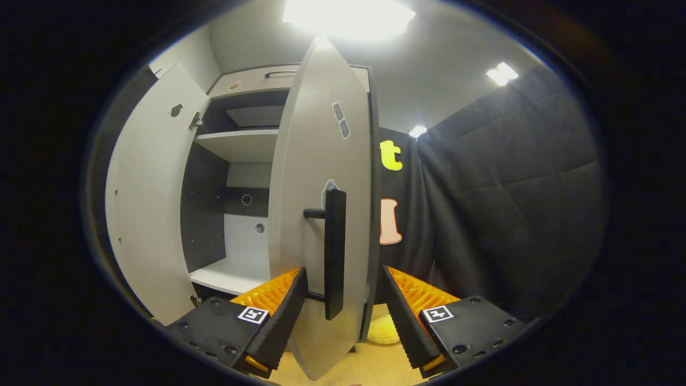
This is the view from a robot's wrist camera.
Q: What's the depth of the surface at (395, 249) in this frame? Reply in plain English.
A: The surface at (395, 249) sits about 949 mm away.
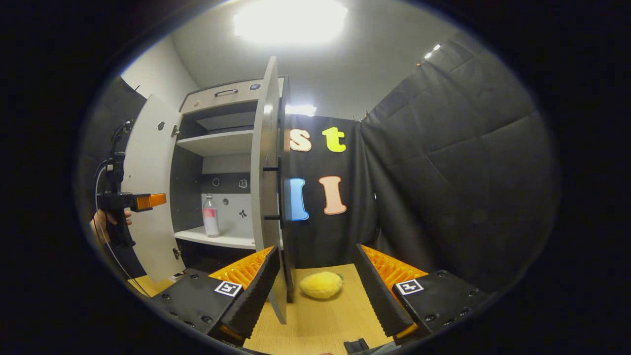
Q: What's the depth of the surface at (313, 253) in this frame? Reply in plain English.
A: The surface at (313, 253) sits about 960 mm away.
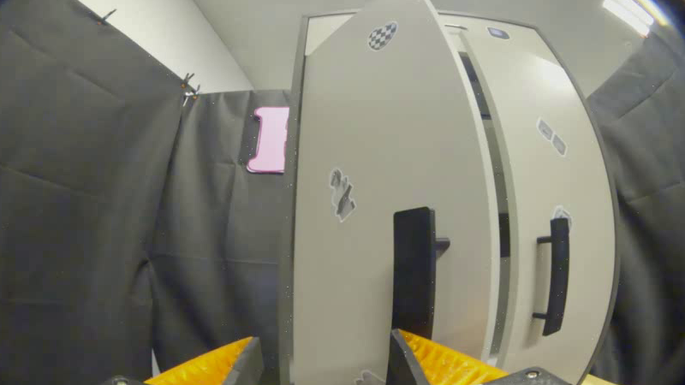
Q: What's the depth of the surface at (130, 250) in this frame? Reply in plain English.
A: The surface at (130, 250) sits about 718 mm away.
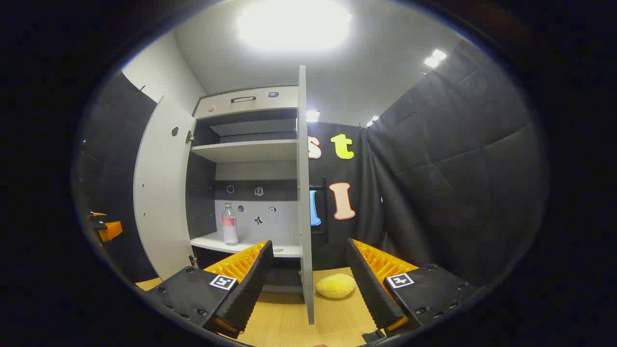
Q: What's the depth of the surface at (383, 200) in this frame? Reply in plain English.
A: The surface at (383, 200) sits about 1050 mm away.
